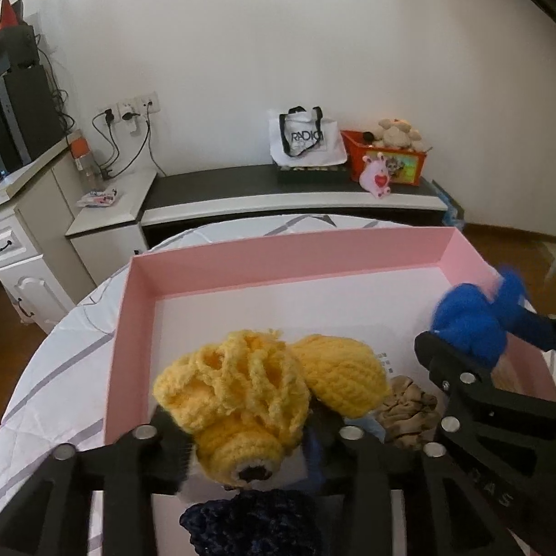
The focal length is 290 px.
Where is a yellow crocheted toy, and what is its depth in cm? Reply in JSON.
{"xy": [239, 394], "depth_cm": 8.1}
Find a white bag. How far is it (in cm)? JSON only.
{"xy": [303, 139], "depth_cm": 85.6}
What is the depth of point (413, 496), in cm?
5.5
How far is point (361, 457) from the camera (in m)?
0.063
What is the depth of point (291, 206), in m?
0.912
